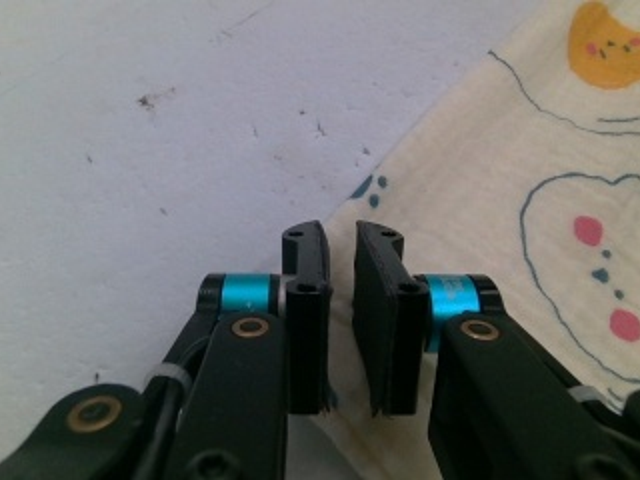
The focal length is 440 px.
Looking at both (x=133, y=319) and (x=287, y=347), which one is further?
(x=133, y=319)

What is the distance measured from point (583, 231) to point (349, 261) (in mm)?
68

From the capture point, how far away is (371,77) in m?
0.152

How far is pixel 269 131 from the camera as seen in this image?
13.9 centimetres

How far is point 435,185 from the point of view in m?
0.114

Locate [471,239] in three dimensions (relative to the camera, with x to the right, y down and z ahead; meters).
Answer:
(0.035, 0.000, 0.104)

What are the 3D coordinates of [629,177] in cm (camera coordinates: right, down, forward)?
(9.3, -1.9, 13.5)

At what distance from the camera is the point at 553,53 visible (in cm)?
15.6

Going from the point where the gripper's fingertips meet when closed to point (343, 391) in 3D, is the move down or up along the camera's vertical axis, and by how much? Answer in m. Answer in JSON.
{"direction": "down", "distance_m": 0.022}

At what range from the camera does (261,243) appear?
0.121 metres

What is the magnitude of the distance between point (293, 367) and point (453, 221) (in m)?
0.055

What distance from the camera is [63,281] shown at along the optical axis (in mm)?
113

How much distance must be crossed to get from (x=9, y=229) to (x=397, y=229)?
0.355ft

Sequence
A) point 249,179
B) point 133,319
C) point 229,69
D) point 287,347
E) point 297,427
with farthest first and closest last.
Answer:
point 229,69, point 249,179, point 133,319, point 297,427, point 287,347

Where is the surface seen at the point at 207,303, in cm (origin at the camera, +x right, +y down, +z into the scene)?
(-2.1, 1.2, 7.9)

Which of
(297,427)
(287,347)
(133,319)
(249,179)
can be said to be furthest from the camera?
(249,179)

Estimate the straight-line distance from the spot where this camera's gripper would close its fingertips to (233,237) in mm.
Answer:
30

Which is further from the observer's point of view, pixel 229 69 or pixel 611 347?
pixel 229 69

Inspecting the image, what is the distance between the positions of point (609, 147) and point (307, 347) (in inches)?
4.54

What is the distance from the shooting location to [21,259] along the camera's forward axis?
0.115m

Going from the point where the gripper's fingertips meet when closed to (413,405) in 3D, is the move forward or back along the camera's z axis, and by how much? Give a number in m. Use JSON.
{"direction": "back", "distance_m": 0.037}

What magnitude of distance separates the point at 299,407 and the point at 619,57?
0.164 metres

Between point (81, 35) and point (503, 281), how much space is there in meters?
0.166

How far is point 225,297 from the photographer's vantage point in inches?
3.12

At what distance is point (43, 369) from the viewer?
0.335 ft

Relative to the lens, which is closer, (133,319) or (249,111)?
(133,319)

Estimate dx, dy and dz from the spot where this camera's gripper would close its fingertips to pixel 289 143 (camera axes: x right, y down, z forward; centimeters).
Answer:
(-1.3, -3.8, 2.3)
